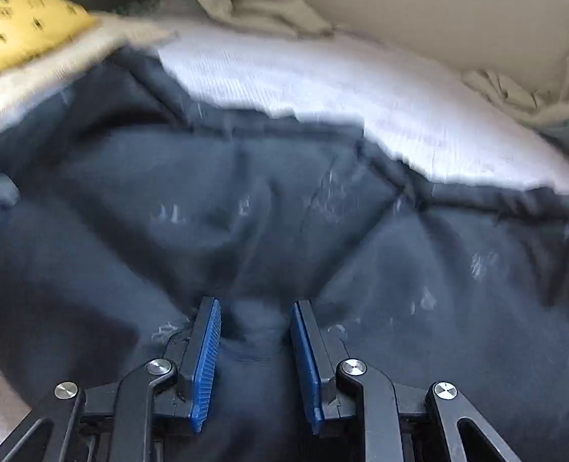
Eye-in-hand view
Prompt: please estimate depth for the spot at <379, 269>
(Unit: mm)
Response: About 152 mm.

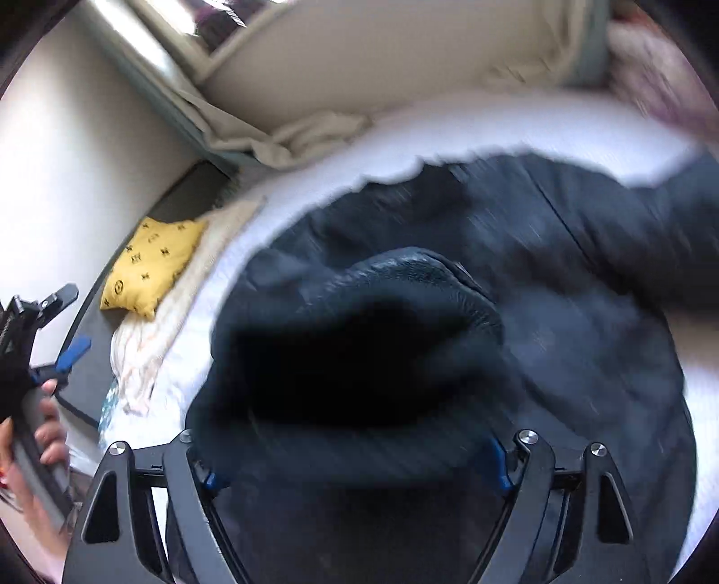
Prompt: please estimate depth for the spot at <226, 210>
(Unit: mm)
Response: About 739 mm.

